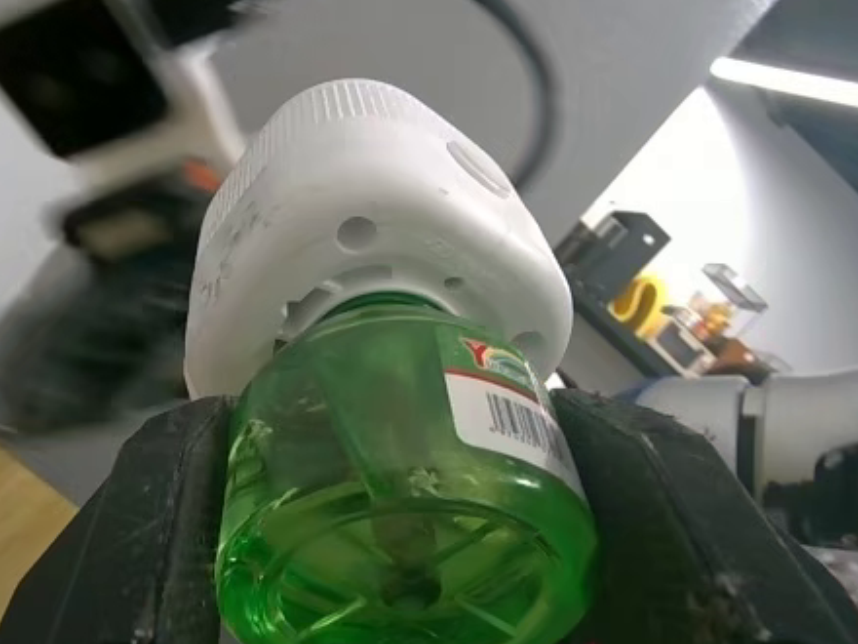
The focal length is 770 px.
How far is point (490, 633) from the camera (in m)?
0.087
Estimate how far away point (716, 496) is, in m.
0.069
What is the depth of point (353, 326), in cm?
9.2
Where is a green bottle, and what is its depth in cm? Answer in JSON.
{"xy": [410, 543], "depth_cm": 7.7}
